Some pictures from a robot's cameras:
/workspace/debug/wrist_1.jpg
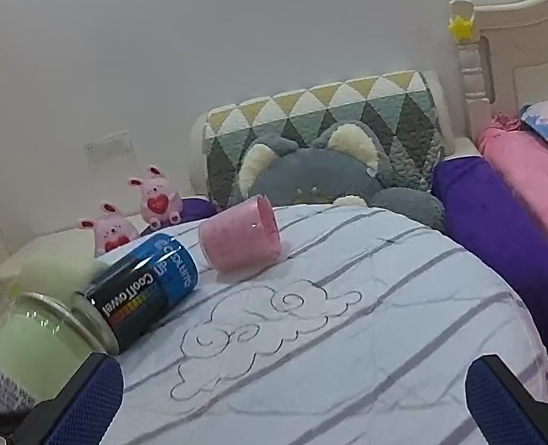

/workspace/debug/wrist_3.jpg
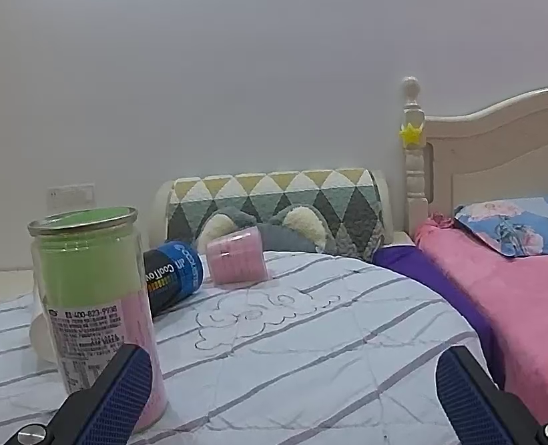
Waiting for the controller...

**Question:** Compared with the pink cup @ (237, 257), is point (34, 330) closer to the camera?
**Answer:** yes

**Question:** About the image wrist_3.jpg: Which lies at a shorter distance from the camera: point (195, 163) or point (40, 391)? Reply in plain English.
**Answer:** Pretty sure it's point (40, 391).

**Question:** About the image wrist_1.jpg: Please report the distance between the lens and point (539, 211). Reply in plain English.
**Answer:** It's about 65.7 centimeters away.

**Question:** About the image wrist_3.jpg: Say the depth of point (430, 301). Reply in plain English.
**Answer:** Point (430, 301) sits about 38.2 centimeters away.

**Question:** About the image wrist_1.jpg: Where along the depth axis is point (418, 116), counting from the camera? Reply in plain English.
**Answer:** It's roughly 100.2 centimeters from the lens.

